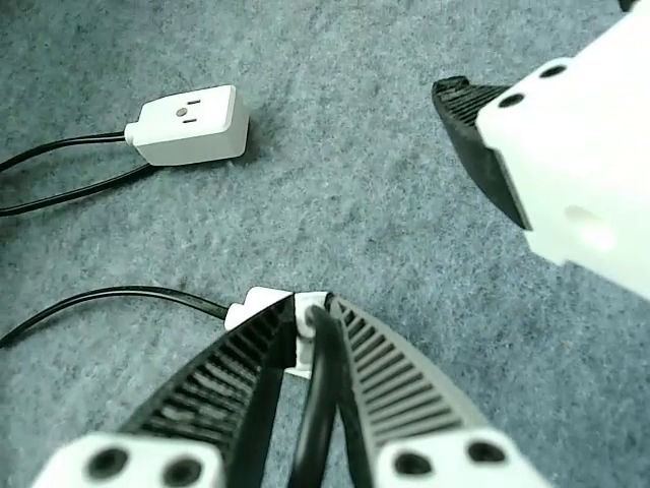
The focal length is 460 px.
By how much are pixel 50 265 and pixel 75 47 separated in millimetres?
131

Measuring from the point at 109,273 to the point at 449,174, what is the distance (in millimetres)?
164

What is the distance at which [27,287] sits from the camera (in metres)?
0.23

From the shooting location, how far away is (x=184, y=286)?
209 mm

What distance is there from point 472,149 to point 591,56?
2.9 cm

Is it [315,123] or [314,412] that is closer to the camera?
[314,412]

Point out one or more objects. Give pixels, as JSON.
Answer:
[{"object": "small white two-prong plug", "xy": [260, 302]}]

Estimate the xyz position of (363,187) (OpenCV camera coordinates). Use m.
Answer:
(0.017, -0.025, 0.205)

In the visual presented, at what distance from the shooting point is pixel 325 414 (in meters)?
0.10

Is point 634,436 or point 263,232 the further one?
point 263,232

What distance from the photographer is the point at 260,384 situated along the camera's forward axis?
9.7 cm

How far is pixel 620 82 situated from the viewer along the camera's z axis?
0.250 feet

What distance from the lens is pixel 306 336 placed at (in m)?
0.13

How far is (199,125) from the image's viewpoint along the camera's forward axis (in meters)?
0.20

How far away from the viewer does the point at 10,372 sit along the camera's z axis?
0.708ft

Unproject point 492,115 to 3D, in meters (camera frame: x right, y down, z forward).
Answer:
(0.034, -0.026, 0.092)

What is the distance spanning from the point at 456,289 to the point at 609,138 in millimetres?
119
